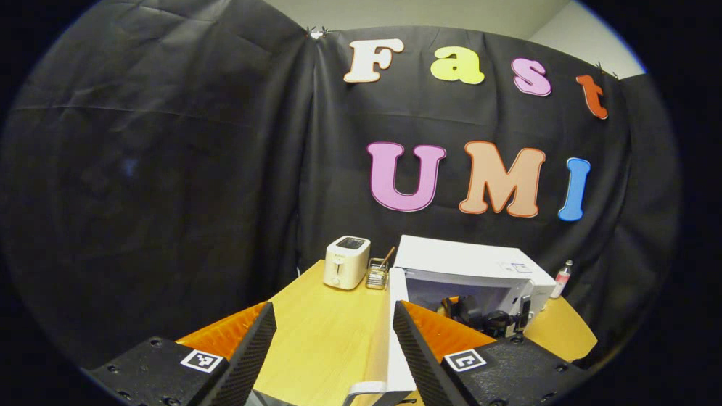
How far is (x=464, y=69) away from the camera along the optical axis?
0.795 meters

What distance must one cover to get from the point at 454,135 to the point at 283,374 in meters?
1.017

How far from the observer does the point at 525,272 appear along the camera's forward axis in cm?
43.8

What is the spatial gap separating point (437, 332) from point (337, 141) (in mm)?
954

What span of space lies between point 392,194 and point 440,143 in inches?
12.01

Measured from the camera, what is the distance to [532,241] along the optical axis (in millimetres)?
774

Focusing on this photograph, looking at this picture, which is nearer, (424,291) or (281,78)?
(424,291)

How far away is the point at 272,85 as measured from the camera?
2.406ft

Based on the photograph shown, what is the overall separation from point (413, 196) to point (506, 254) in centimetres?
45.2

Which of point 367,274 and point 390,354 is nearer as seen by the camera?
point 390,354

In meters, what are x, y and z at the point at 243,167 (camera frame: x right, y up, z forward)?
(-0.384, 0.132, 0.684)

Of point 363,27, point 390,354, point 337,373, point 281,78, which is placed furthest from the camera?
point 363,27

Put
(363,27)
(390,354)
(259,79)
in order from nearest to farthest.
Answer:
1. (390,354)
2. (259,79)
3. (363,27)

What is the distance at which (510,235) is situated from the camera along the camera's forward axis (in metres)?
0.805

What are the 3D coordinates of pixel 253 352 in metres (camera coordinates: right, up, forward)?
(-0.051, -0.087, 0.085)

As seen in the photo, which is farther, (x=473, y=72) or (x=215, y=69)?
(x=473, y=72)

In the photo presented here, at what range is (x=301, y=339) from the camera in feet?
1.534

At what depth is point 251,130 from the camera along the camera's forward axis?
68.9cm

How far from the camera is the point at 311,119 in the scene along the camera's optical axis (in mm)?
965

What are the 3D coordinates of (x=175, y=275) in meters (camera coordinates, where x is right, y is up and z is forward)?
(-0.513, -0.237, 0.470)

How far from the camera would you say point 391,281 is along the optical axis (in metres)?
0.411

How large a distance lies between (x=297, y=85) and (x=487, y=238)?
1090mm

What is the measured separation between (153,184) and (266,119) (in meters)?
0.481
